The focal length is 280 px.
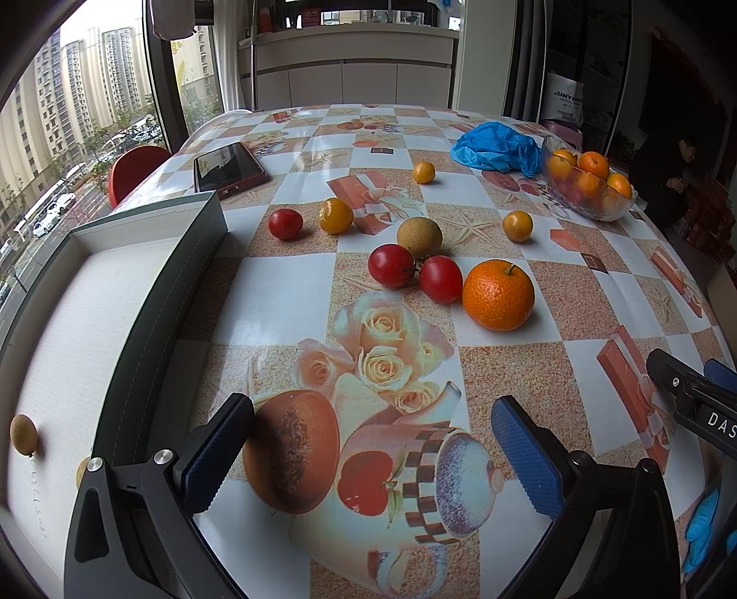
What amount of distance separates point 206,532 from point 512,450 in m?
0.128

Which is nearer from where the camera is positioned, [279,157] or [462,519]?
[462,519]

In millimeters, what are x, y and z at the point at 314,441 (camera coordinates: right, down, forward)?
(-24, 52, 108)

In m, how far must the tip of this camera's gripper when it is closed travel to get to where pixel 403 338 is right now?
0.029

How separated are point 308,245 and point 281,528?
0.163 metres

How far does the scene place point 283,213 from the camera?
6.92 inches

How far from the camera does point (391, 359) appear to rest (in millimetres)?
132

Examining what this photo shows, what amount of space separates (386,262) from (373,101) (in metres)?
1.575

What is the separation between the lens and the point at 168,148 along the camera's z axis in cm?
88.9

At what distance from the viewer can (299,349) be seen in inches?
5.29

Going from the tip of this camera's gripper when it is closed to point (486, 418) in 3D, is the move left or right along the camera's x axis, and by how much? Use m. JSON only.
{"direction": "right", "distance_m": 0.051}

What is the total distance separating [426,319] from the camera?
0.147 metres

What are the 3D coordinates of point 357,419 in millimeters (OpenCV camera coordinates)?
(-6, 44, 115)

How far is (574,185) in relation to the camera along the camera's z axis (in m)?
0.209

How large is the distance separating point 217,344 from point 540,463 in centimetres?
15.2

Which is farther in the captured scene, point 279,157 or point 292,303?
point 279,157

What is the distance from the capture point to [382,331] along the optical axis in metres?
0.142

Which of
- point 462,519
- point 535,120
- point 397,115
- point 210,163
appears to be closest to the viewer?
point 462,519

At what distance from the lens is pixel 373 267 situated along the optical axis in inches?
5.84

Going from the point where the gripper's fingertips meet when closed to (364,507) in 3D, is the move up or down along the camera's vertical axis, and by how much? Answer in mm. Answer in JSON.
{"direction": "down", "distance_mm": 40}

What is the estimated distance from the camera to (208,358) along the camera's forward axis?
12.9 centimetres

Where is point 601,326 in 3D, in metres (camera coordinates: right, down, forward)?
(0.152, 0.008, 0.143)

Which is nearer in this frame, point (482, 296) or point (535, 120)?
point (482, 296)

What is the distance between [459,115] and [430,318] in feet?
1.741

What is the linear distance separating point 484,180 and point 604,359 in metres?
0.211

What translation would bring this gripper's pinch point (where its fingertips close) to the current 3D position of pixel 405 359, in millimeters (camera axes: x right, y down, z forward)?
(16, -14, 2)

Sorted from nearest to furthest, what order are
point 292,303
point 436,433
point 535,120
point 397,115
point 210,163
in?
point 436,433 < point 292,303 < point 210,163 < point 397,115 < point 535,120
